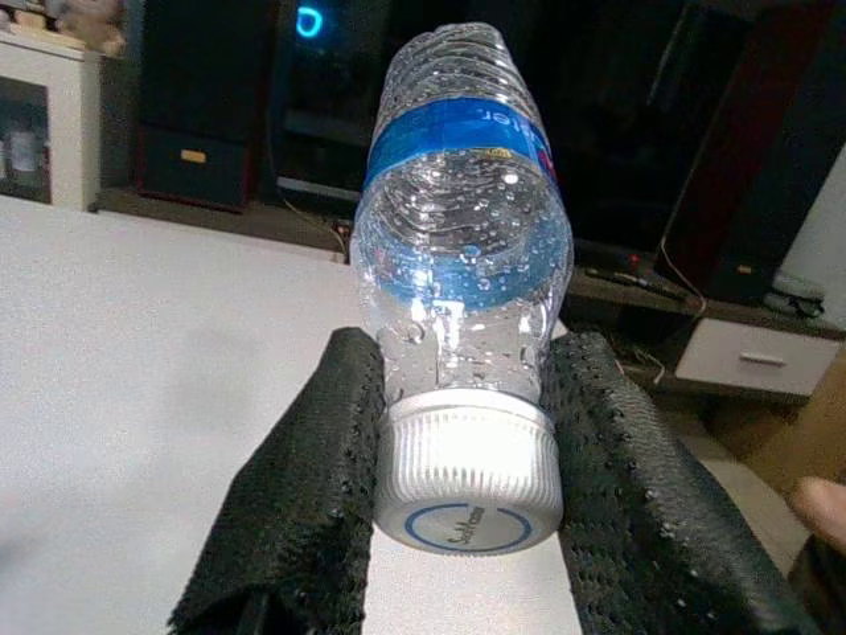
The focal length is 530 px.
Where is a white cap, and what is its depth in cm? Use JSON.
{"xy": [468, 483], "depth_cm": 7.4}
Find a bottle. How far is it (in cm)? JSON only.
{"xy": [463, 238], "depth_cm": 10.8}
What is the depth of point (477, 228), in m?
0.11
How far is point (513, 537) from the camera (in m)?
0.09
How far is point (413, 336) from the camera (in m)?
0.10
